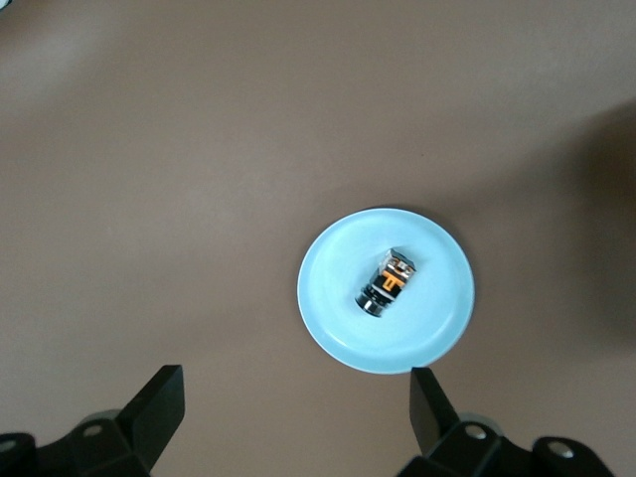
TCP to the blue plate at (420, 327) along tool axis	0.26m
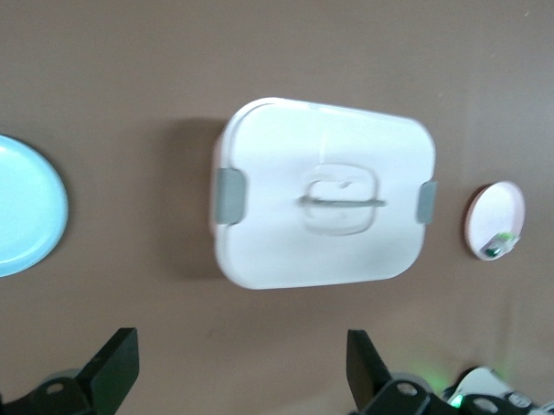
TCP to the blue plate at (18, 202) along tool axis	0.30m
